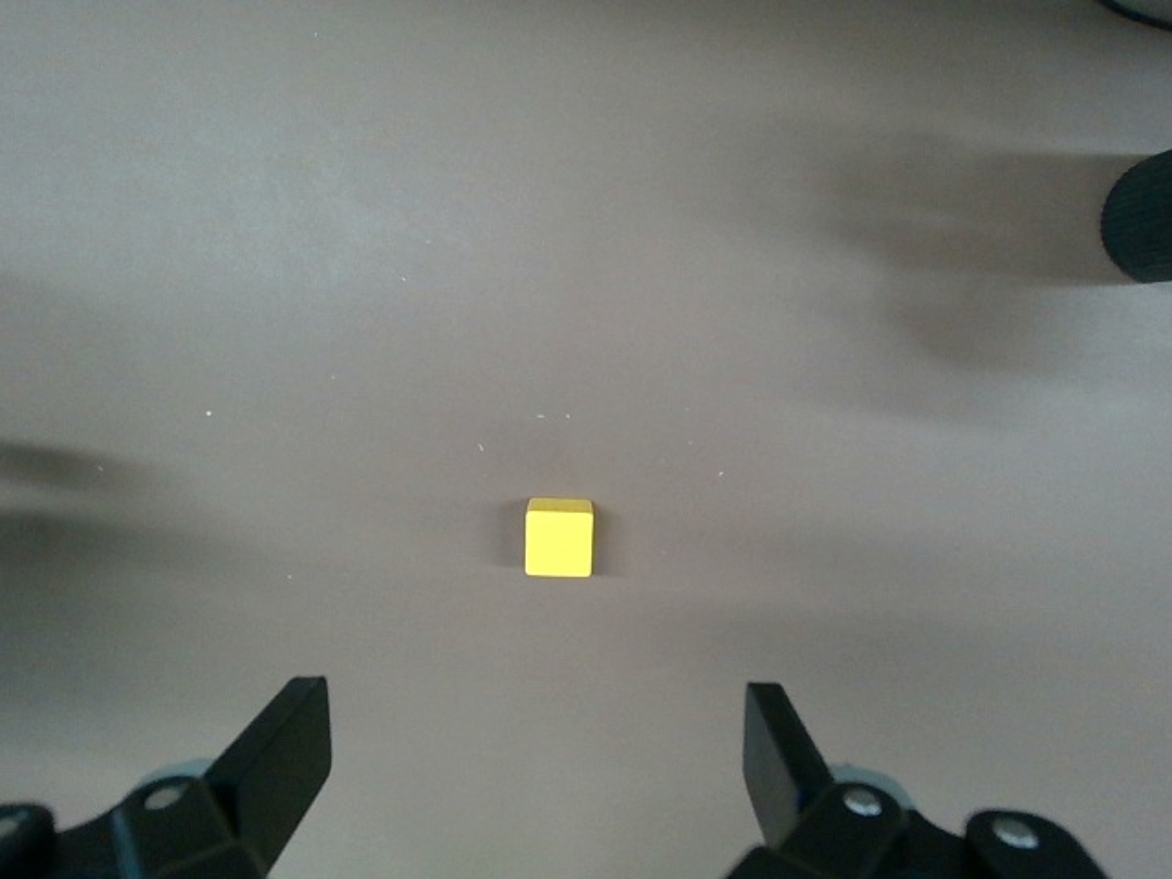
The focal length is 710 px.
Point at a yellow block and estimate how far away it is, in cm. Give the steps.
Pixel: (559, 522)
Opposite edges: (526, 537), (592, 537)
Apparent span = 592 - 526 = 66 px
Physical span ≈ 4.9 cm
Distance = focal length * physical span / apparent span = 710 * 4.9 / 66 = 52.7 cm
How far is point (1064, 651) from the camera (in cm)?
59.2
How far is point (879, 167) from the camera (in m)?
0.539
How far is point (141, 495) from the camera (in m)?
0.576
